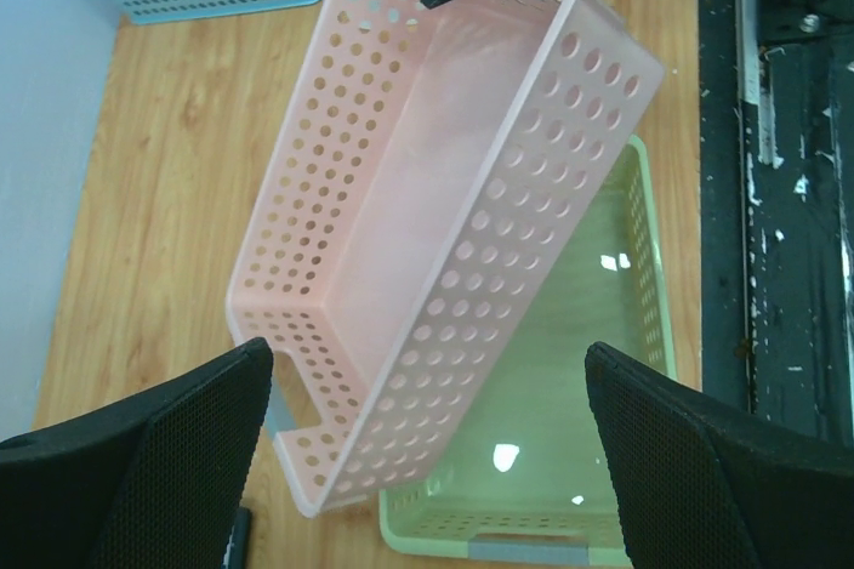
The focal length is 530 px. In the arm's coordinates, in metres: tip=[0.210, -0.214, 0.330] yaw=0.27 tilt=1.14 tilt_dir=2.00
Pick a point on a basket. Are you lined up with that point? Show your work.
Basket: pixel (467, 107)
Spot straight below the gripper: (551, 390)
Gap right in the image ≈ -0.028 m
Gap up in the image ≈ 0.171 m
Image right, in the arm's axes = (cos(yaw), sin(yaw)) = (cos(0.27), sin(0.27)) = (0.964, 0.267)
Image up, in the arm's axes = (-sin(yaw), cos(yaw)) = (-0.267, 0.964)
Move = gap right × image right + gap up × image up = -0.028 × (0.964, 0.267) + 0.171 × (-0.267, 0.964) = (-0.073, 0.157) m
Goal = tip + move = (0.210, -0.214) + (-0.073, 0.157) = (0.137, -0.057) m
Distance to move = √((-0.073)² + 0.157²) = 0.173 m
Lined up (within 0.02 m)? 0.173 ≥ 0.02, so no
